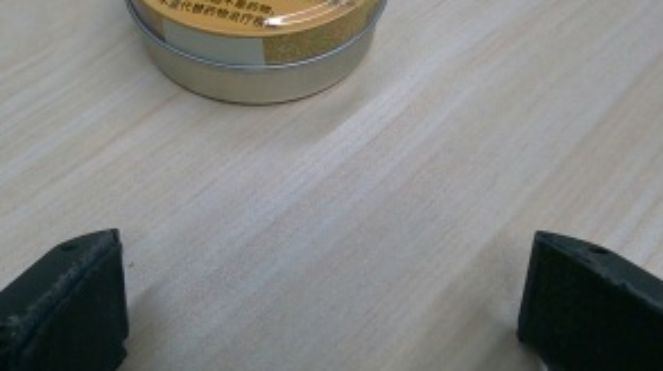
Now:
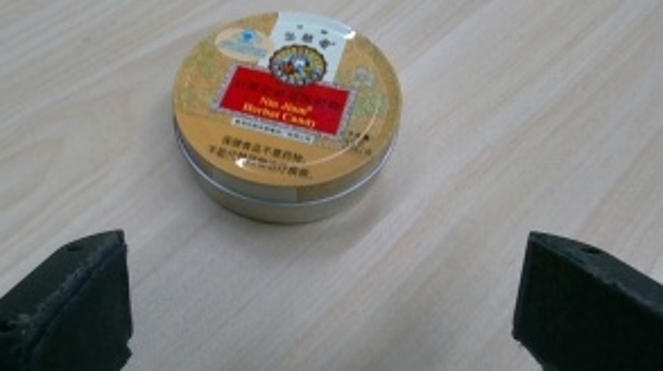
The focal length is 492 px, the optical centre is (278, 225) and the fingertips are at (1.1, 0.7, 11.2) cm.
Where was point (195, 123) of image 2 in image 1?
out of view
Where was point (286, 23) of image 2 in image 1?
out of view
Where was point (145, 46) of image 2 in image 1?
out of view
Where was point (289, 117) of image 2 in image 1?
out of view
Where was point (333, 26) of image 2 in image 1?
out of view
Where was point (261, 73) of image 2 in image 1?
out of view
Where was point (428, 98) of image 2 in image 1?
out of view
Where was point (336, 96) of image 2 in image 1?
out of view
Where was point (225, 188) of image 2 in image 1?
[179, 51]
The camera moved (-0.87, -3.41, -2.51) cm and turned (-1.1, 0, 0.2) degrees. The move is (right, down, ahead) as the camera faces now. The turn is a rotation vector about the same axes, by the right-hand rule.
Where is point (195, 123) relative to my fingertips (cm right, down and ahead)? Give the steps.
Match in image 1: out of view, so can't triangulate
Depth ~ 14.4 cm
Right of the camera = (x - centre x) * depth / focal length = (195 - 278) * 14.4 / 492 = -2.4 cm
Down from the camera = (y - centre y) * depth / focal length = (123 - 225) * 14.4 / 492 = -3.0 cm
From the fingertips = (right, down, depth) - fingertips = (-2.4, -3.0, 14.4) - (1.1, 0.7, 11.2) = (-3.5, -3.7, 3.2) cm
Would the fingertips close on that exact spot? no
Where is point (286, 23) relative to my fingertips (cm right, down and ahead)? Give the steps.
Match in image 1: out of view, so can't triangulate
Depth ~ 16.3 cm
Right of the camera = (x - centre x) * depth / focal length = (286 - 278) * 16.3 / 492 = 0.3 cm
Down from the camera = (y - centre y) * depth / focal length = (23 - 225) * 16.3 / 492 = -6.7 cm
From the fingertips = (right, down, depth) - fingertips = (0.3, -6.7, 16.3) - (1.1, 0.7, 11.2) = (-0.8, -7.4, 5.1) cm
Would the fingertips close on that exact spot? no
